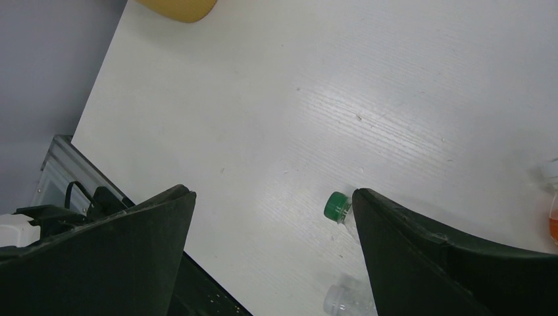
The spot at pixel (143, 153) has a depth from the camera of 498 mm.
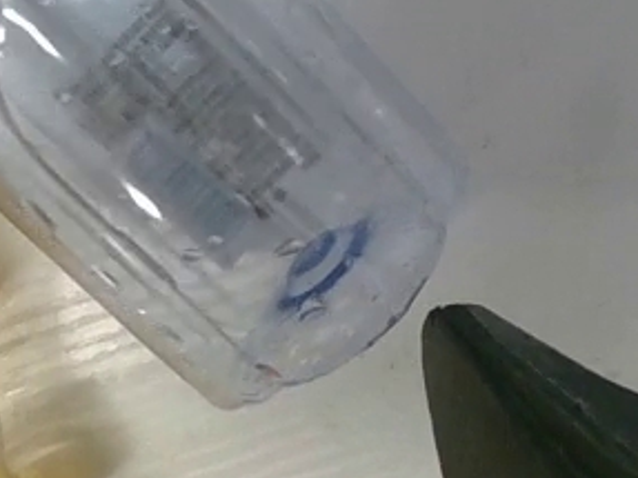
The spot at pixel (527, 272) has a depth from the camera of 186 mm.
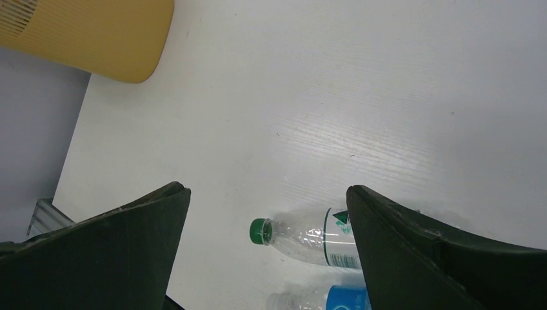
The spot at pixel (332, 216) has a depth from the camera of 298 mm.
